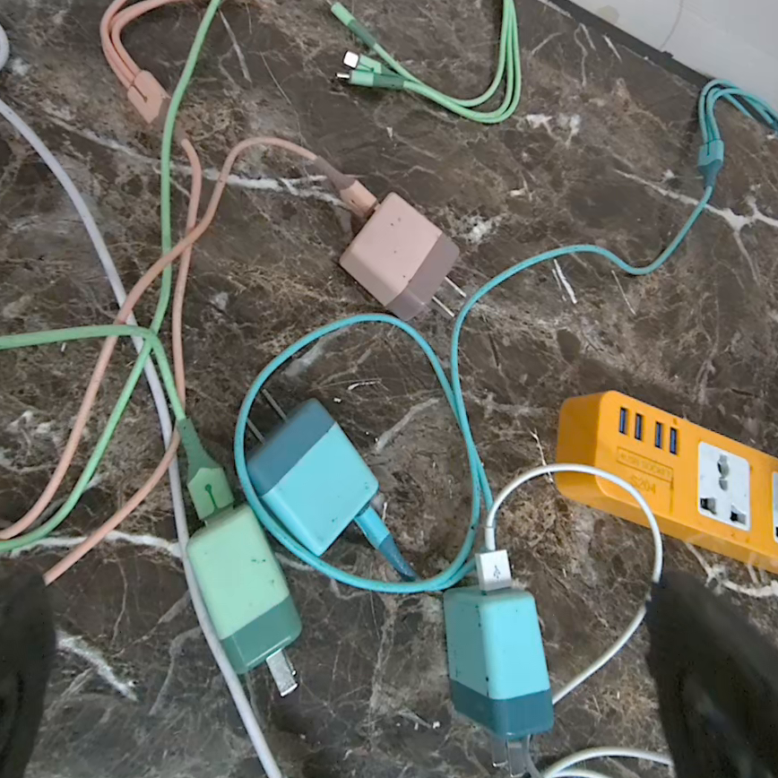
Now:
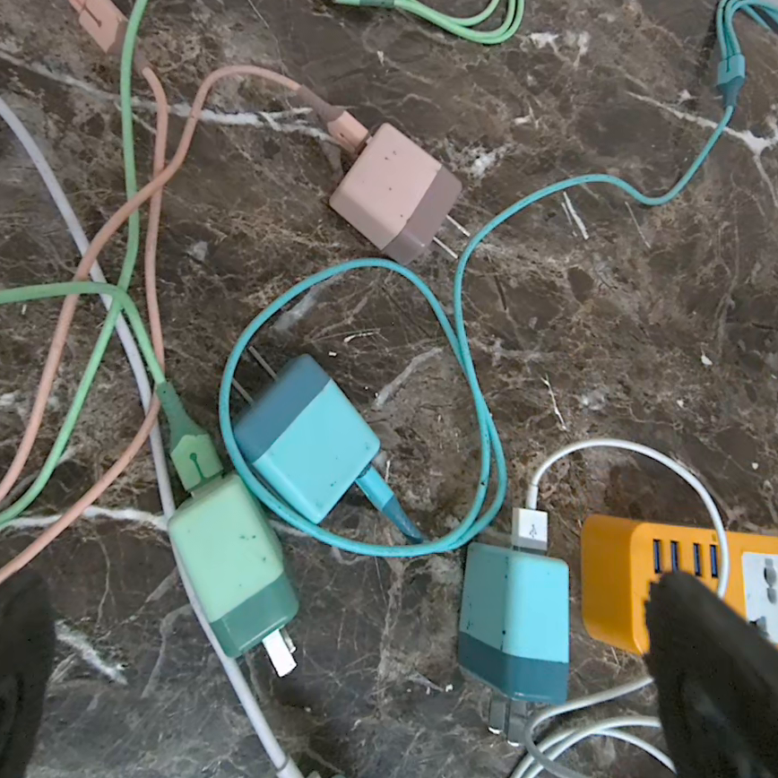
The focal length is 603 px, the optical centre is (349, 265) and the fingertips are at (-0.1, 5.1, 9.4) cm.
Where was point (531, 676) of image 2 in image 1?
[516, 716]
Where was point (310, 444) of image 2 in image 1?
[314, 481]
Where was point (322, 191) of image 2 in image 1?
[333, 251]
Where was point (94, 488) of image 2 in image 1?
[117, 514]
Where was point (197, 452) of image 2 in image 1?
[212, 483]
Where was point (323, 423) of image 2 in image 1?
[326, 462]
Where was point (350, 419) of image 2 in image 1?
[351, 460]
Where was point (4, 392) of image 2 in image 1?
[41, 421]
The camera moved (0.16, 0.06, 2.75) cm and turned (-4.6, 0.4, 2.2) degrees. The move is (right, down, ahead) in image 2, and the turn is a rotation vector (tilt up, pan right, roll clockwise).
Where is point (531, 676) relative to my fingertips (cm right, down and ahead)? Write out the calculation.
Same point in image 1: (516, 716)
Lens distortion: small, but non-square pixels can throw off triangulation
Depth by eye ≈ 21.4 cm
Right of the camera ≈ 6.5 cm
Down from the camera ≈ 13.7 cm
From the fingertips = (right, down, depth) − fingertips = (6.5, 13.7, 21.4) − (-0.1, 5.1, 9.4) = (6.6, 8.6, 12.0) cm
Would the fingertips close on that exact spot? no
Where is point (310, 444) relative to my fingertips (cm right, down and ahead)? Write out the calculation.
Same point in image 1: (314, 481)
Lens distortion: small, but non-square pixels can throw off triangulation
Depth by eye ≈ 22.2 cm
Right of the camera ≈ -1.4 cm
Down from the camera ≈ 6.2 cm
From the fingertips = (right, down, depth) − fingertips = (-1.4, 6.2, 22.2) − (-0.1, 5.1, 9.4) = (-1.3, 1.1, 12.8) cm
Would the fingertips close on that exact spot? no
